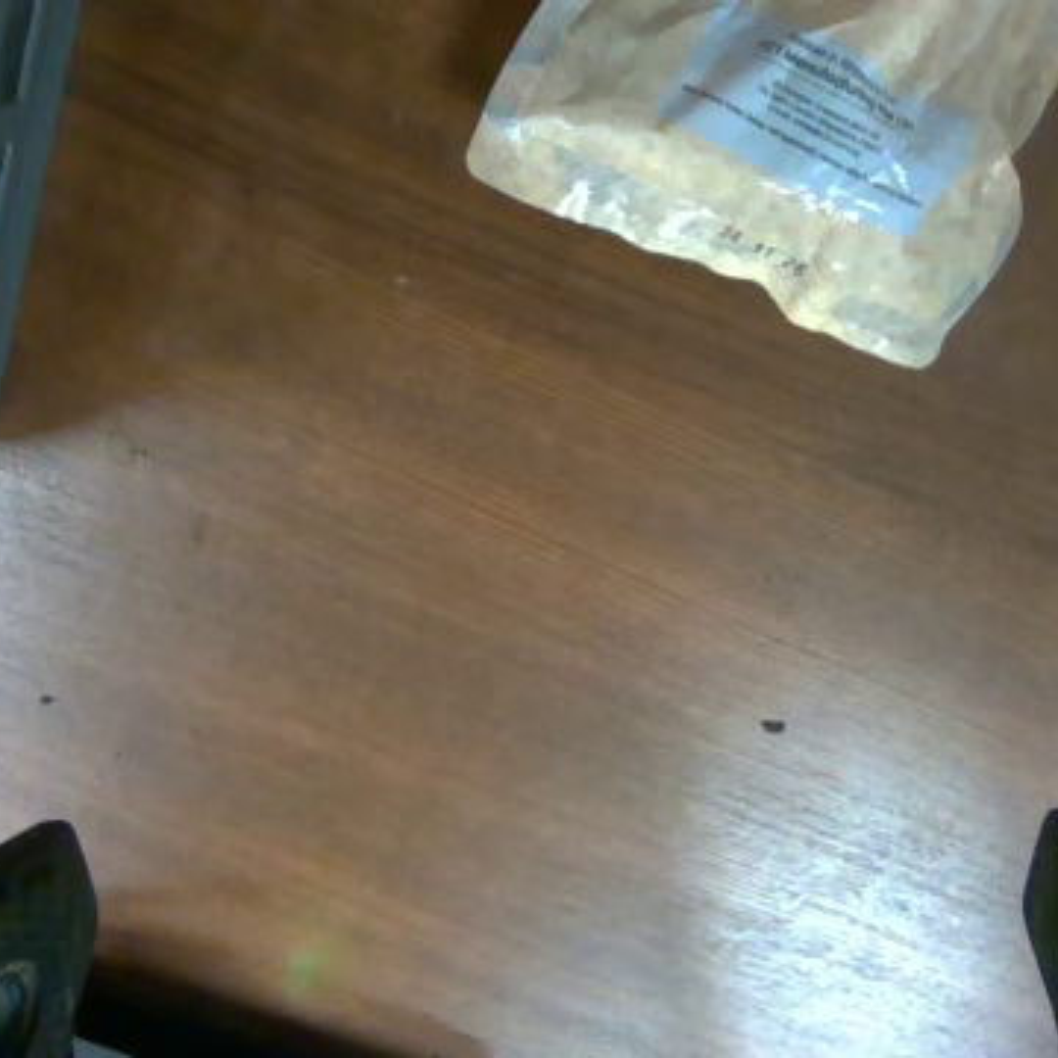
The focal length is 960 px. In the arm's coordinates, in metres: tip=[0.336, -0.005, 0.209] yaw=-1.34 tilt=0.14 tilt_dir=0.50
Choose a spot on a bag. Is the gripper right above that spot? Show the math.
Bag: at (783, 136)
Where the gripper would land: (592, 417)
Error right in the picture ≈ 0.046 m
Error up in the picture ≈ 0.081 m
Picture right, in the arm's axes = (cos(yaw), sin(yaw)) = (cos(-1.34), sin(-1.34)) = (0.229, -0.973)
Picture up, in the arm's axes = (-sin(yaw), cos(yaw)) = (0.973, 0.229)
Move = error right × picture right + error up × picture up = 0.046 × (0.229, -0.973) + 0.081 × (0.973, 0.229) = (0.089, -0.026) m
New position = tip + move = (0.336, -0.005) + (0.089, -0.026) = (0.425, -0.031) m
Distance to move = √(0.089² + (-0.026)²) = 0.093 m
Lined up (within 0.02 m)? 0.093 ≥ 0.02, so no
